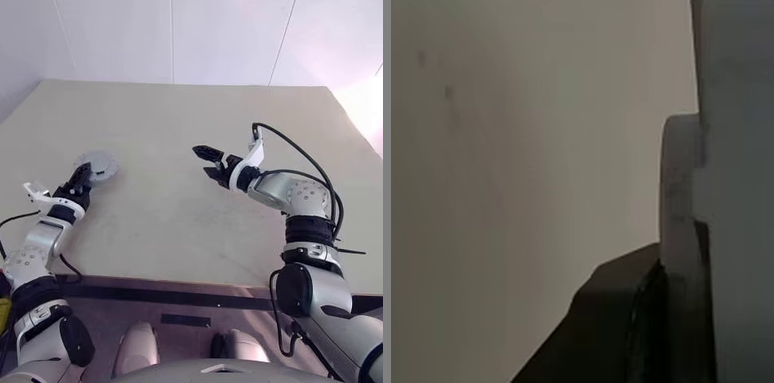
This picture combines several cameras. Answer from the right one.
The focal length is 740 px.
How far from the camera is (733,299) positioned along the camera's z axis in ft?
0.245

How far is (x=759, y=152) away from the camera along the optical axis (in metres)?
0.081

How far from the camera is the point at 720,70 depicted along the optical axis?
0.293 feet

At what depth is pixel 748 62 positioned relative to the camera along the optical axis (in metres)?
0.089

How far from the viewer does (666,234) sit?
0.297 feet

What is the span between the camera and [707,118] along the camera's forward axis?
3.36 inches

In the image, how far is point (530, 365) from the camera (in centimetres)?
7.3

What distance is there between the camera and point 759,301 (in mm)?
74
